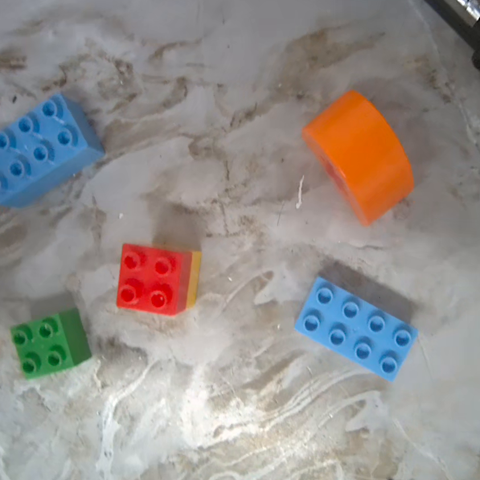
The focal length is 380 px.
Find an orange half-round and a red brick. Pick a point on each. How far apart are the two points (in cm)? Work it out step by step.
Orange half-round: at (360, 155), depth ≈ 19.0 cm
Red brick: at (155, 278), depth ≈ 20.0 cm
Gap across the image ≈ 11.9 cm
Depth gap = 20.0 - 19.0 = 1.0 cm
Total distance = √(gap across the image² + depth gap²) = √(11.9² + 1.0²) = 11.9 cm
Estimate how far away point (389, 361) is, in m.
0.217
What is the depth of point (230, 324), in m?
0.239
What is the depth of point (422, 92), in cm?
22.1
